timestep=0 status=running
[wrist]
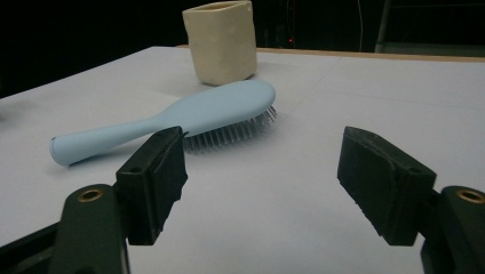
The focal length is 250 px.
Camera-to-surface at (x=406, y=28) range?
140.2 cm
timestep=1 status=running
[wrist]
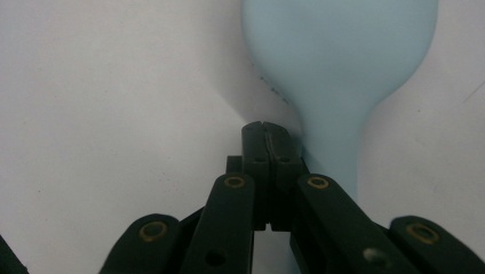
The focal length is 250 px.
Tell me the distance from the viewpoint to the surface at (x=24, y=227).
12.6 cm
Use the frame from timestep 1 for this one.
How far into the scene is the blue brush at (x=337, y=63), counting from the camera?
7.4 cm
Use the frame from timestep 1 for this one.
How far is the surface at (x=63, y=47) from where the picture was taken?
13.4 cm
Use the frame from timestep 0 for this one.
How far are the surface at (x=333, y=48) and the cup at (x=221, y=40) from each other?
154.0 cm
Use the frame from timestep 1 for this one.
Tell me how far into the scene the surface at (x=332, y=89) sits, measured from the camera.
7.8 cm
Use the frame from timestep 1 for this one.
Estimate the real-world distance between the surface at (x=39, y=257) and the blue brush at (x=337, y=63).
16.2 cm
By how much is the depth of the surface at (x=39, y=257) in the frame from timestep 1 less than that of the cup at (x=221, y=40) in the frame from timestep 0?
20.2 cm
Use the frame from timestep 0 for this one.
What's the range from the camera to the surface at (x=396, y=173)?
7.2 cm
